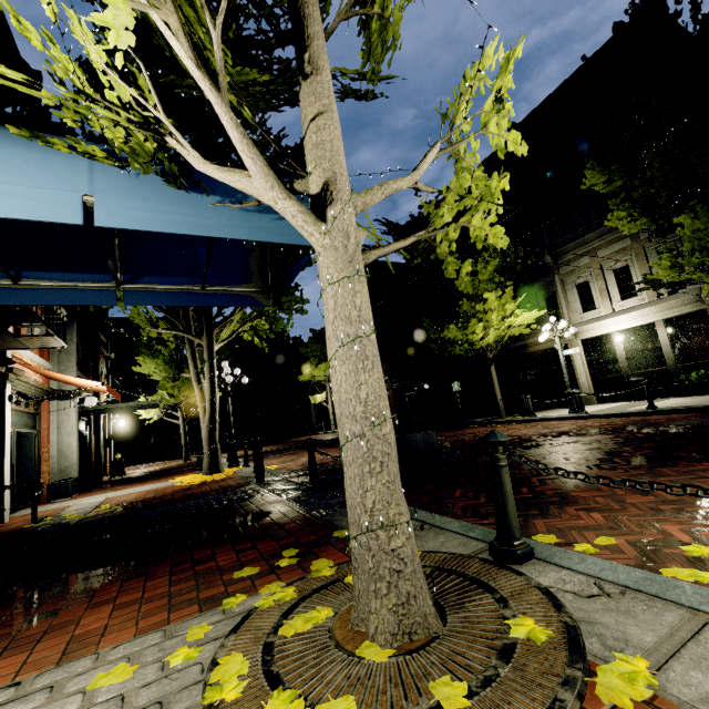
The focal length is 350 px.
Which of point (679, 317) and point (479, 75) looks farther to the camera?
point (679, 317)

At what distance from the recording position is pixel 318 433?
33625 mm

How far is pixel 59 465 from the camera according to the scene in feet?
38.0

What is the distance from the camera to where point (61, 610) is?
280 cm

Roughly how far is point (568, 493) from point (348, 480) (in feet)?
11.6

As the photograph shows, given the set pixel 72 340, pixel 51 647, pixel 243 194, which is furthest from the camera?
pixel 72 340

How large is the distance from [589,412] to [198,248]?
13.4 metres

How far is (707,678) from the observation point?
1.31 metres

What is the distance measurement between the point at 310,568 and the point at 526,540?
67.3 inches

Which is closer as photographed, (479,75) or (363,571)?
(363,571)

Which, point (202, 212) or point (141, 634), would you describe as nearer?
point (141, 634)

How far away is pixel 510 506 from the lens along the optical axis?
250 cm

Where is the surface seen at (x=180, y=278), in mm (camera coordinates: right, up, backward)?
(-2440, 1061, -4957)

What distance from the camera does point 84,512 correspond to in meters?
7.35

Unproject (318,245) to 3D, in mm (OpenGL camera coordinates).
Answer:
(-229, 695, -2258)

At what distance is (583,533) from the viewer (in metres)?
3.05

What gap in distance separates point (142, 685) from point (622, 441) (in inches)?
323

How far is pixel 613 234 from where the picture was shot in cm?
1473

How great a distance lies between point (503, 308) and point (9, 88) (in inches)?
600

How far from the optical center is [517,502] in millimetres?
4168

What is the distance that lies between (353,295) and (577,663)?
2.01 m

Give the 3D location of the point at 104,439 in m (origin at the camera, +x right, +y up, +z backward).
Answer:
(-12.51, -4.24, -17.75)

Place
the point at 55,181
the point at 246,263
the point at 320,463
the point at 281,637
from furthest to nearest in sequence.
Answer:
the point at 320,463 → the point at 246,263 → the point at 55,181 → the point at 281,637
